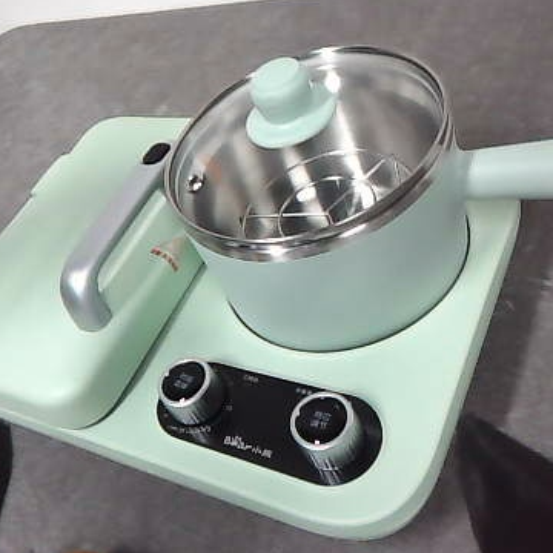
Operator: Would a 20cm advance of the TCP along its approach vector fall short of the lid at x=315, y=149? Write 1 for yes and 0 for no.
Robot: 1
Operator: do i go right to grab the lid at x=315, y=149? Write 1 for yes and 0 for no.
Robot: 1
